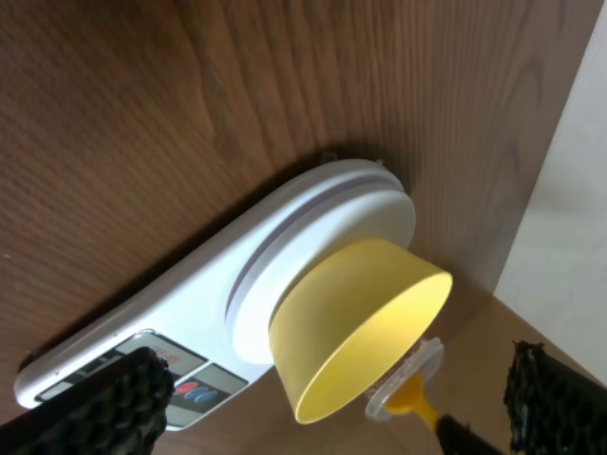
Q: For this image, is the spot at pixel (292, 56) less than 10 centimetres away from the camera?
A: no
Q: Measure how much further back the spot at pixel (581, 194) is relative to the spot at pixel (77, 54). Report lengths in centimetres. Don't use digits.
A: thirty-eight centimetres
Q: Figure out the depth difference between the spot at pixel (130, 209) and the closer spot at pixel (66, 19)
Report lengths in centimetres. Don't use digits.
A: five centimetres
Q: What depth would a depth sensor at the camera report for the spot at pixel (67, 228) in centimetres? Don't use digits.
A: seventeen centimetres
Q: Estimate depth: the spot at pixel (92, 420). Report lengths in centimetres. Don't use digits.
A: seven centimetres
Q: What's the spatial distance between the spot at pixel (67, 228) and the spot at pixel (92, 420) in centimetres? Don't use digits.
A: eleven centimetres
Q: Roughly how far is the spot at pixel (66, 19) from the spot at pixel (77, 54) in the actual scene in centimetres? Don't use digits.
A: one centimetre
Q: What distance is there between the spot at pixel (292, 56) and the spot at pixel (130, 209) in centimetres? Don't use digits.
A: nine centimetres
